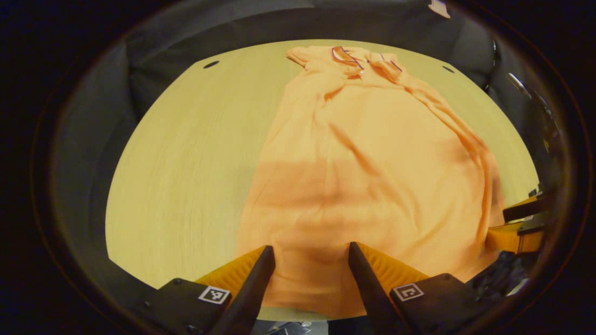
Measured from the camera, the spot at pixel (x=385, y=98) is 238 millimeters away.
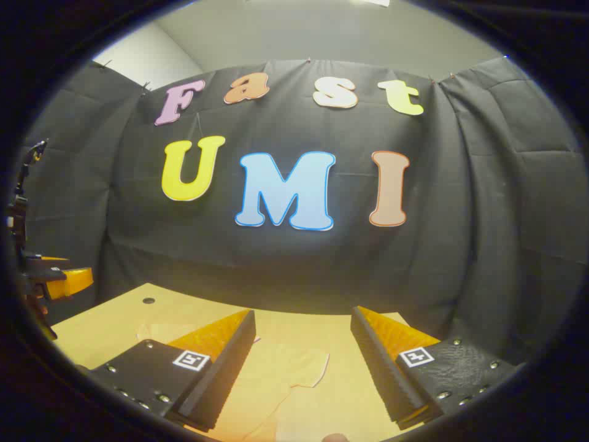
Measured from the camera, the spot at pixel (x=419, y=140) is 652 millimeters away.
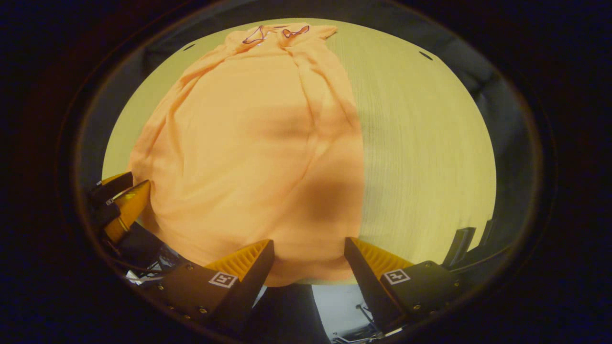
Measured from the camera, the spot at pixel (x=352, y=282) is 122 millimeters away.
